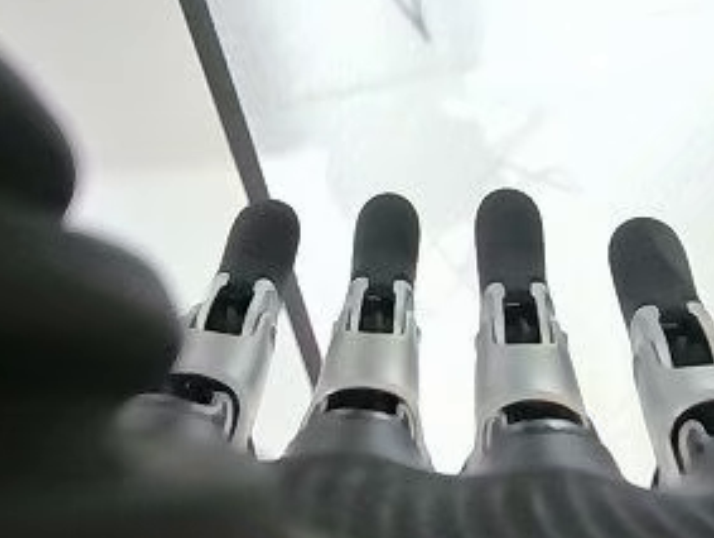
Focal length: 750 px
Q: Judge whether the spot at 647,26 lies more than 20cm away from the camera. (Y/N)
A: Y.
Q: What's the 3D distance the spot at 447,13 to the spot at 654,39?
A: 15.0cm.
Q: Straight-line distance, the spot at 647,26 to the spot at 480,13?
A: 11.9cm.
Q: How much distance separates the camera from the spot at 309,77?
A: 58.2cm.
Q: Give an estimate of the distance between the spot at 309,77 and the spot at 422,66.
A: 9.0cm.
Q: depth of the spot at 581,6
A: 52.3cm.
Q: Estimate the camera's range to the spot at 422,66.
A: 56.4cm.
